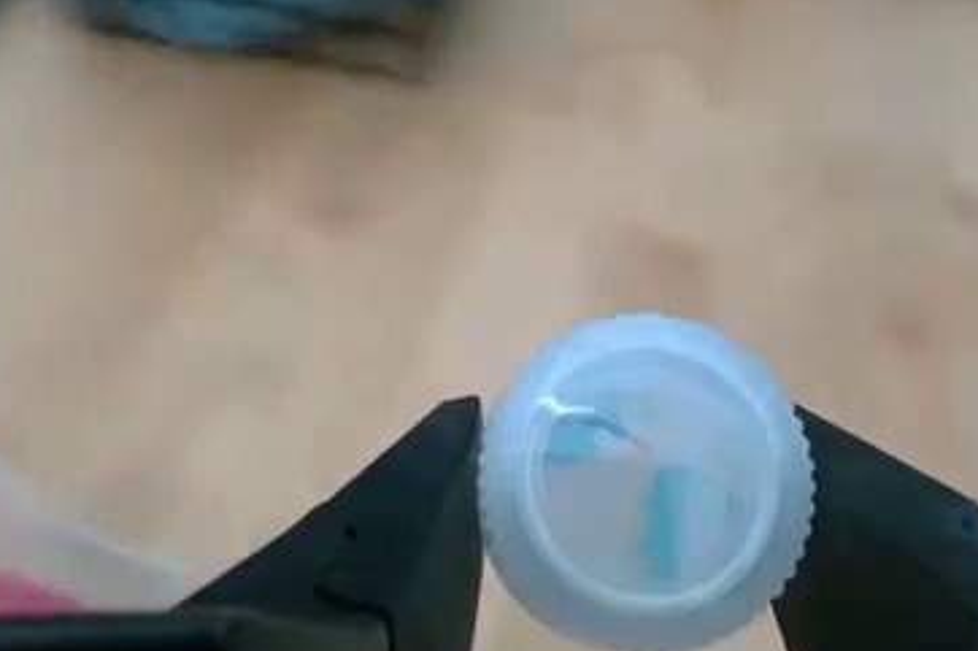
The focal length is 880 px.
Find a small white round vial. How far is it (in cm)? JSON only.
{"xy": [644, 484], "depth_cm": 8.0}
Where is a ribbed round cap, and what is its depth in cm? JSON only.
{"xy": [749, 563], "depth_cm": 7.9}
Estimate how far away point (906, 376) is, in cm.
34.4
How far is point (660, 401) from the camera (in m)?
0.08
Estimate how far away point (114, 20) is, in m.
0.39
